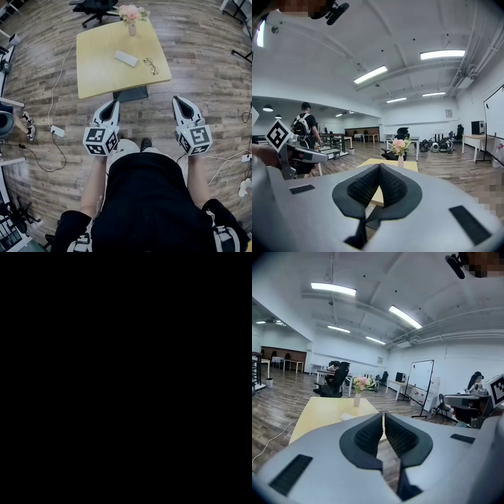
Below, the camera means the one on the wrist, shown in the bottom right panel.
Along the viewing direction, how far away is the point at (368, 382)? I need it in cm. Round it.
roughly 62 cm
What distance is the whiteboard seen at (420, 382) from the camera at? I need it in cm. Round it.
roughly 228 cm
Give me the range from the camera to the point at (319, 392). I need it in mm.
roughly 1344 mm
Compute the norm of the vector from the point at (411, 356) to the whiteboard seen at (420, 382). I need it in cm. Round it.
roughly 246 cm
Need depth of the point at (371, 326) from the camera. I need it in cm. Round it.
roughly 390 cm
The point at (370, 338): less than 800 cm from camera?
yes
